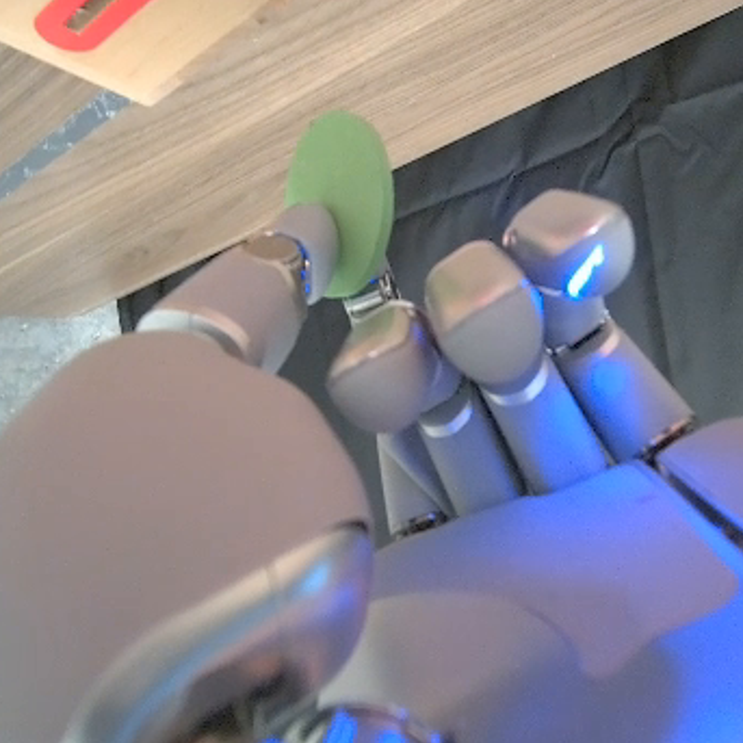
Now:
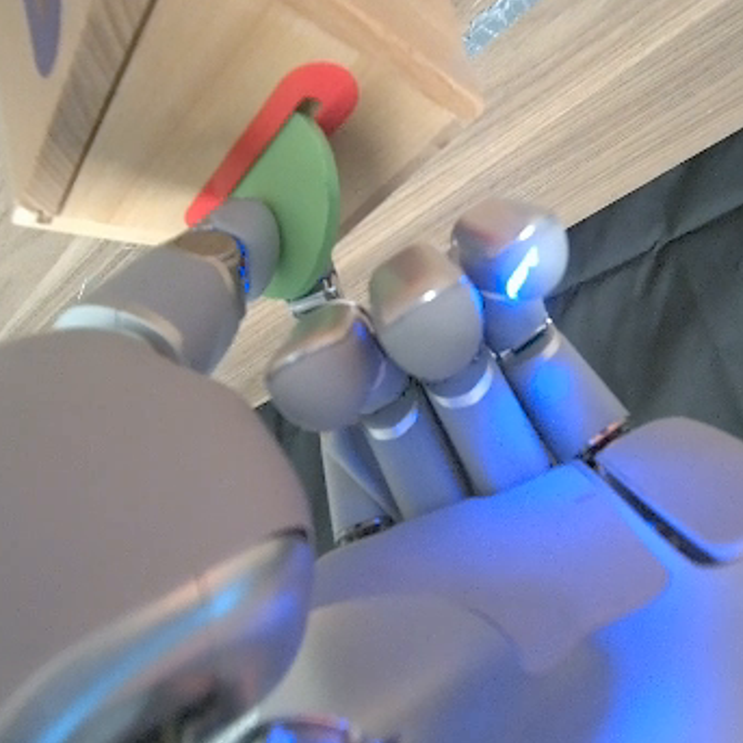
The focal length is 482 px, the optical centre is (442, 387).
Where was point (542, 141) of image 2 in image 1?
[405, 51]
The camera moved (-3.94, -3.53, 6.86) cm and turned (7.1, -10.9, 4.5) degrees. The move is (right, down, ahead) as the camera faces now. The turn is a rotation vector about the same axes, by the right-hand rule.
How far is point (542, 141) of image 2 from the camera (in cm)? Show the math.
In image 1: (405, 51)
Lens distortion: small, but non-square pixels can throw off triangulation
Estimated depth ≈ 32.3 cm
